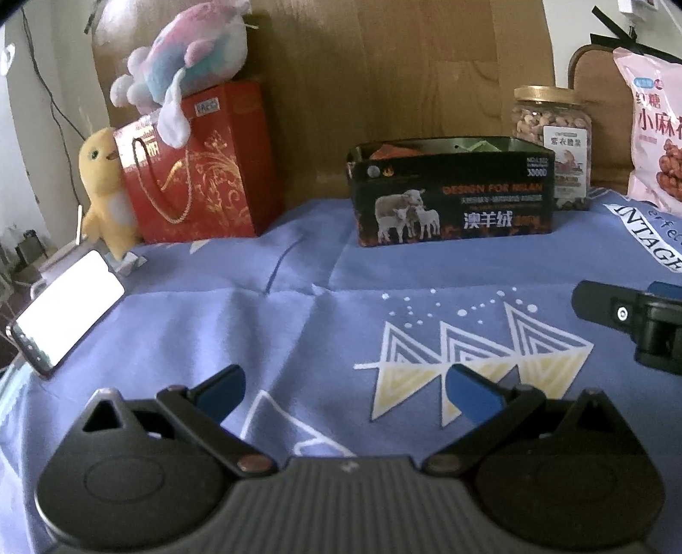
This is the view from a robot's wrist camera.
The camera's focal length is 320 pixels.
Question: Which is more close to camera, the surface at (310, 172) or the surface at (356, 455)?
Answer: The surface at (356, 455)

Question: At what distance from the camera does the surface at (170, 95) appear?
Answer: 27.3cm

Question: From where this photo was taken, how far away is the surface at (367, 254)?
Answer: 28.3cm

